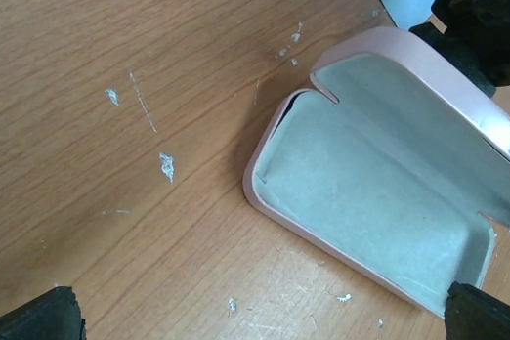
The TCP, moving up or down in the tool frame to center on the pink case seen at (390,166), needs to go 22 millimetres down.
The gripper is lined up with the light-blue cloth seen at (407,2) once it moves 113 millimetres right and 67 millimetres up.
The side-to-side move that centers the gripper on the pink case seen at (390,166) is 77 millimetres right.
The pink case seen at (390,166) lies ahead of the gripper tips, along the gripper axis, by 137 millimetres.
